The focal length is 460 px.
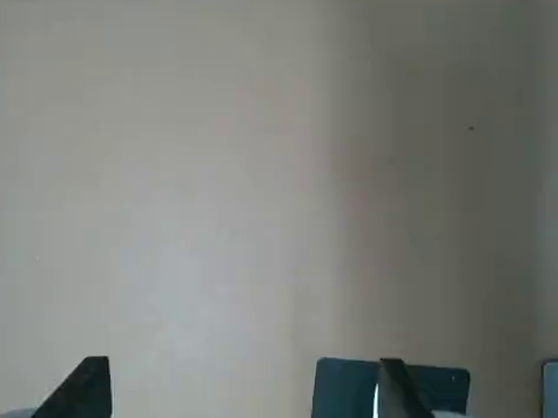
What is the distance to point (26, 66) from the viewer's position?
58.4 centimetres

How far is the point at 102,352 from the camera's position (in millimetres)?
610

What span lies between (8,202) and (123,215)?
6.12 inches

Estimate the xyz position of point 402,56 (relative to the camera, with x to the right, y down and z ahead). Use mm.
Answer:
(156, -193, 582)

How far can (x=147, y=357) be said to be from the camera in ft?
2.004

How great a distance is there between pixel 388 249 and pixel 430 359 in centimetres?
16.1

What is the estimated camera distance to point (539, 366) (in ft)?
1.999

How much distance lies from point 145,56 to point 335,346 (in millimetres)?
454

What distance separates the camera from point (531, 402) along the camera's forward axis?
24.11 inches

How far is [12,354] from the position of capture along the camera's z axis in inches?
24.04

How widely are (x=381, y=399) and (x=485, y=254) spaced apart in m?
0.525

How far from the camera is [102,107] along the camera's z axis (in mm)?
588

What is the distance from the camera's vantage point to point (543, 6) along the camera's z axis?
57.7cm

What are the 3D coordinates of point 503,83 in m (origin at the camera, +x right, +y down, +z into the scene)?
(0.286, -0.159, 0.584)

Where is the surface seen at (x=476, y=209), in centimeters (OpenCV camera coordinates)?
(25.7, 0.1, 59.6)

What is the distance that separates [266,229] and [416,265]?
0.668 feet

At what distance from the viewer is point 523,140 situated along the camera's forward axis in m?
0.589

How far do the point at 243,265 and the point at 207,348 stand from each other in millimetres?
123
